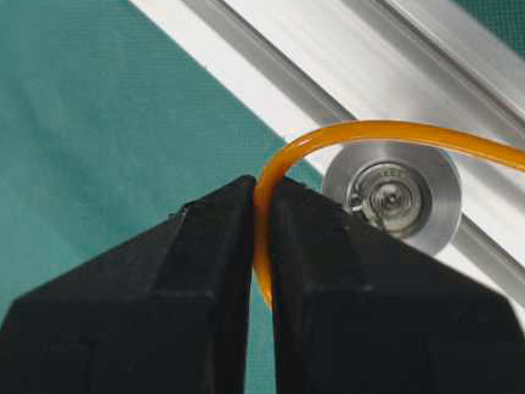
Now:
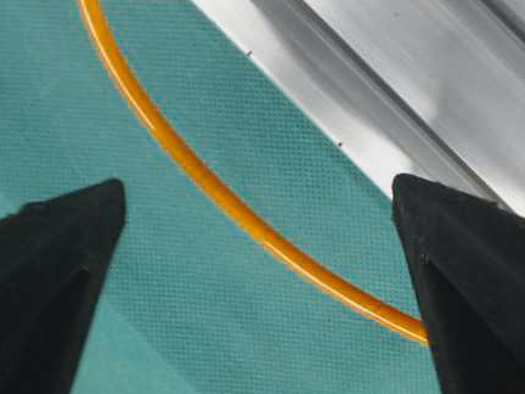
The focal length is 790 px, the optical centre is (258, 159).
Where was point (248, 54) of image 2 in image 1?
hidden
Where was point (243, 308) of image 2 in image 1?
out of view
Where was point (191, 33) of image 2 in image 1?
hidden
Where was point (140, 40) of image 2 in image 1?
hidden
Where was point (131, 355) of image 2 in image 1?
out of view
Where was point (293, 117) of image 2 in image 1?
hidden
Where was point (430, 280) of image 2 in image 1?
on the gripper
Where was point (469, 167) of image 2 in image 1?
out of view
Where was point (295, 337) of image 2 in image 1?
out of view
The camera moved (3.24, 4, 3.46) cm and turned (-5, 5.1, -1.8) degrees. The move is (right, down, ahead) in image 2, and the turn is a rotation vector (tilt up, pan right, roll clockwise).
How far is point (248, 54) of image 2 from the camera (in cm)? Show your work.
Match in image 1: hidden, so can't triangulate
Depth by eye ~ 18.6 cm
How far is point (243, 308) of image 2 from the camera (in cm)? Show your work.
Match in image 1: out of view, so can't triangulate
Depth by eye ~ 23.8 cm
